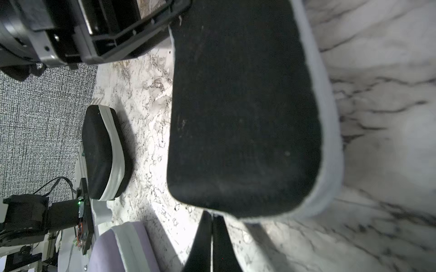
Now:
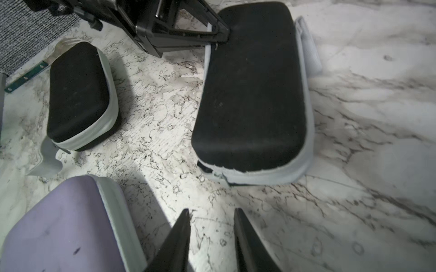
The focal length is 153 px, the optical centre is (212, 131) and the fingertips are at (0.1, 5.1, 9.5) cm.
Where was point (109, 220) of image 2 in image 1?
[124, 269]
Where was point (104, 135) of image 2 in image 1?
[123, 181]
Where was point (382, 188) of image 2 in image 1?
[410, 200]
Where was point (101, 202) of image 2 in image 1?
[119, 253]
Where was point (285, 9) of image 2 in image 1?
out of view
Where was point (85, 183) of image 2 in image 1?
[106, 240]
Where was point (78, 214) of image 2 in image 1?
[103, 271]
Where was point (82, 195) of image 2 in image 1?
[105, 253]
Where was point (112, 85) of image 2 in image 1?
[115, 136]
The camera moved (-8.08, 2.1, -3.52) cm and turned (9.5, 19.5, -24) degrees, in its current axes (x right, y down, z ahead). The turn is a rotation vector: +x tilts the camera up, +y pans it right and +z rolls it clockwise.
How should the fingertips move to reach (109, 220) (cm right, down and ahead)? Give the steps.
Same point in image 1: (124, 269)
Lens distortion: small
Without the rotation = (124, 269) rotated by (-9.5, -19.5, 24) degrees = (-111, 310)
Disparity in x = -111 − 109 = -220 px
Pixels from centre = -111 − 212 = -323 px
Depth = (focal length × move right − pixels from centre × move ahead) ÷ disparity = (153 × (-8.08) − (-323) × (-3.52)) ÷ (-220) = (-1236.24 − 1136.96) ÷ (-220) = -2373.2 ÷ (-220) = 10.8 cm
Right of the camera ≈ -7.3 cm
Down from the camera ≈ 5.9 cm
Offset = (right, down, depth) − fingertips = (-7.3, 5.9, 10.8) − (0.1, 5.1, 9.5) = (-7.4, 0.8, 1.3) cm
Between the fingers? no
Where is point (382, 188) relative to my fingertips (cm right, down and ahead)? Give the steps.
Same point in image 1: (410, 200)
Lens distortion: small
Without the rotation = (410, 200) rotated by (-9.5, -19.5, 24) degrees = (287, 264)
Disparity in x = 287 − 382 = -95 px
Pixels from centre = 287 − 212 = 75 px
Depth = (focal length × move right − pixels from centre × move ahead) ÷ disparity = (153 × (-8.08) − 75 × (-3.52)) ÷ (-95) = (-1236.24 − (-264)) ÷ (-95) = -972.24 ÷ (-95) = 10.2 cm
Right of the camera ≈ 11.4 cm
Down from the camera ≈ 3.6 cm
Offset = (right, down, depth) − fingertips = (11.4, 3.6, 10.2) − (0.1, 5.1, 9.5) = (11.3, -1.5, 0.7) cm
Between the fingers? no
